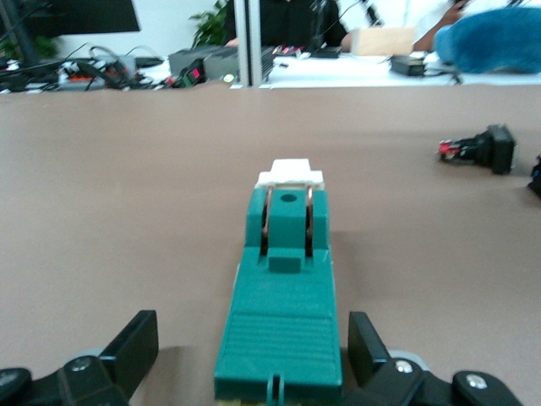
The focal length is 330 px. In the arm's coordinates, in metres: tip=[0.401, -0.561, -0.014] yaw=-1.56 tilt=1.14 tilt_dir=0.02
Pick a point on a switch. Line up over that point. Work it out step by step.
Switch: pixel (284, 279)
Going straight down, the gripper lands at: (252, 330)
Offset right in the image ~ 0.017 m
Offset up in the image ~ -0.003 m
Image right, in the arm's axes = (cos(yaw), sin(yaw)) = (cos(-1.56), sin(-1.56)) = (0.011, -1.000)
Image up, in the arm's axes = (-sin(yaw), cos(yaw)) = (1.000, 0.011)
Move = offset right * image right + offset up * image up = 0.017 * (0.011, -1.000) + (-0.003) * (1.000, 0.011) = (-0.003, -0.017) m
Goal = tip + move = (0.401, -0.561) + (-0.003, -0.017) = (0.398, -0.578) m
Length of the move = sqrt((-0.003)**2 + (-0.017)**2) = 0.017 m
Lined up already (within 0.02 m)? 0.017 < 0.02, so yes
